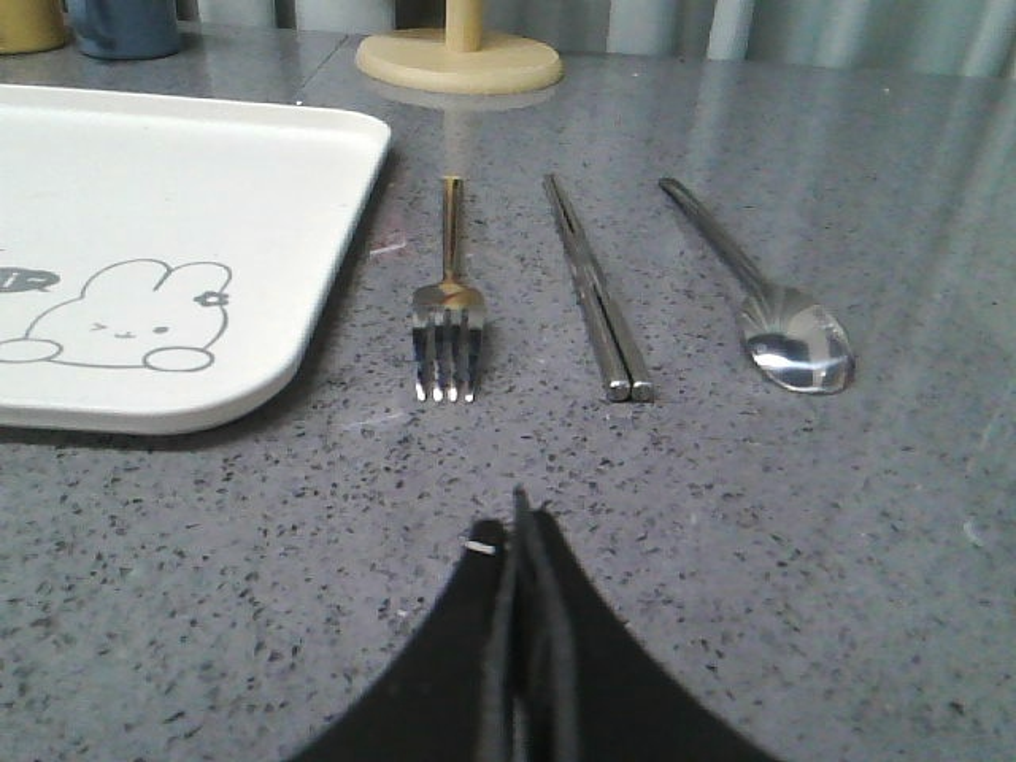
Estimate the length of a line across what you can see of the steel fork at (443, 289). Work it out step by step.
True span ≈ 2.0 cm
Endpoints: (416, 289), (477, 289)
Span in the image = 477 - 416 = 61 px
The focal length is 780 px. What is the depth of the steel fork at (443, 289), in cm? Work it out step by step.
Depth = focal length · true span / span in the image = 780 · 2.0 / 61 = 25.6 cm
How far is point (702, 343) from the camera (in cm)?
27.3
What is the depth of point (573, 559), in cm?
9.9
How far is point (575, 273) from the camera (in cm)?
30.5
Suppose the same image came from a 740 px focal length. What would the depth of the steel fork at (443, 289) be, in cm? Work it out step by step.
Depth = focal length · true span / span in the image = 740 · 2.0 / 61 = 24.3 cm
